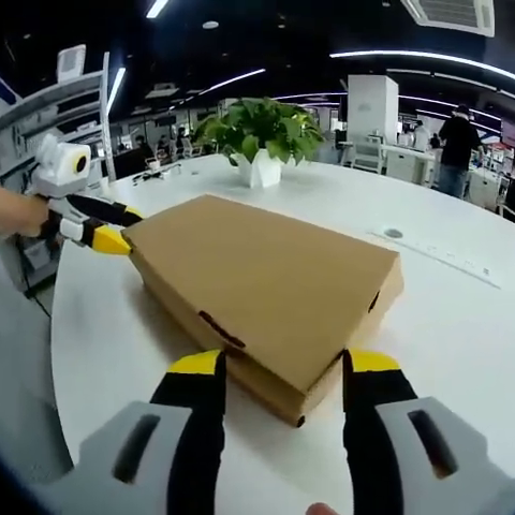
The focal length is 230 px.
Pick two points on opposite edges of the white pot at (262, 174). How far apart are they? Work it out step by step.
Physical size ≈ 13.9 cm
Edges: (241, 173), (283, 163)
Apparent size = √((283 − 241)² + (173 − 163)²) = 43 px
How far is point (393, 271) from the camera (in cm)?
16.4
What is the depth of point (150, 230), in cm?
23.5
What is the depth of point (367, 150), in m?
2.815
